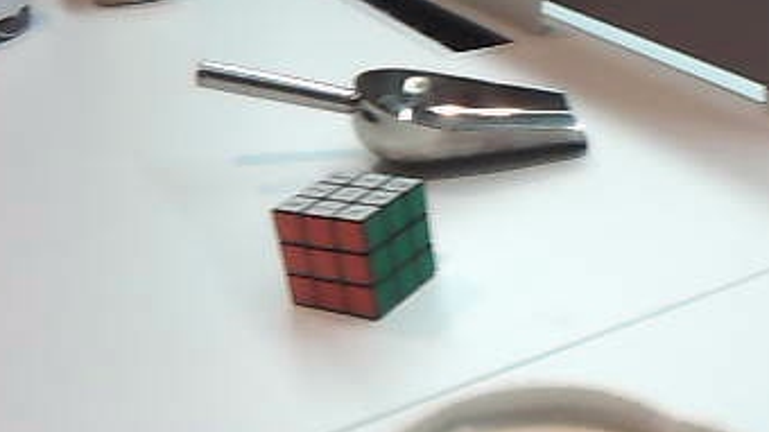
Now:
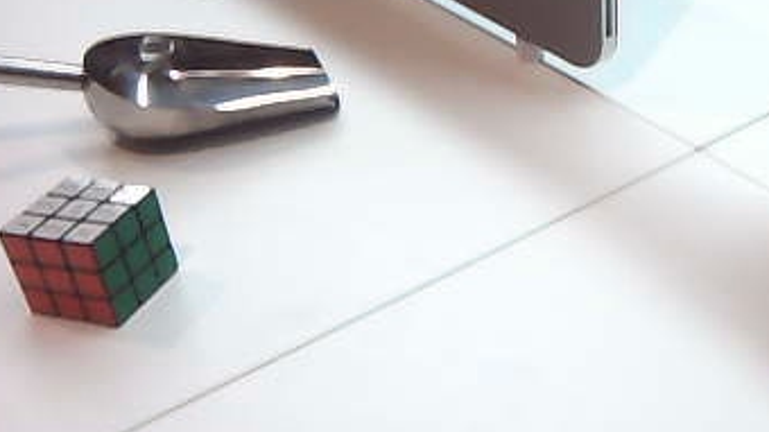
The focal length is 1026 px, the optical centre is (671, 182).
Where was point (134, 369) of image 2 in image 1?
[392, 359]
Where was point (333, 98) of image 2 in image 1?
[582, 135]
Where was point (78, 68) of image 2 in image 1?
[348, 91]
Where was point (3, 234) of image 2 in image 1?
[277, 211]
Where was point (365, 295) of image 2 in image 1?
[627, 306]
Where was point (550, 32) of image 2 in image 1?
out of view
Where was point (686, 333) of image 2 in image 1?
out of view
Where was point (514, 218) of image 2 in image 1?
out of view
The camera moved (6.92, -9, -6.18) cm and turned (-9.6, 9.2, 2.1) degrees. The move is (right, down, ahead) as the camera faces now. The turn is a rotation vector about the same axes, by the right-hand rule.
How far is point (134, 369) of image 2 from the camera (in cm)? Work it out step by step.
Same point in image 1: (392, 359)
Lens distortion: small
Corrected for the turn = (392, 359) rotated by (9.6, -9.2, -2.1) degrees = (215, 204)
Shift in y = 204 − 369 = -165 px
Pixels from centre = 204 − 182 = 22 px
Depth = (focal length × move down − pixels from centre × move ahead) / shift = (1026 × (-9) − 22 × (-6.18)) / (-165) = (-9234 − (-135.96)) / (-165) = -9098.04 / (-165) = 55.1 cm
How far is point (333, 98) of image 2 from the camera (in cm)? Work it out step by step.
Same point in image 1: (582, 135)
Lens distortion: small
Corrected for the turn = (582, 135) rotated by (9.6, -9.2, -2.1) degrees = (403, -38)
Shift in y = -38 − 98 = -136 px
Pixels from centre = -38 − 182 = -220 px
Depth = (focal length × move down − pixels from centre × move ahead) / shift = (1026 × (-9) − (-220) × (-6.18)) / (-136) = (-9234 − 1359.6) / (-136) = -10593.6 / (-136) = 77.9 cm
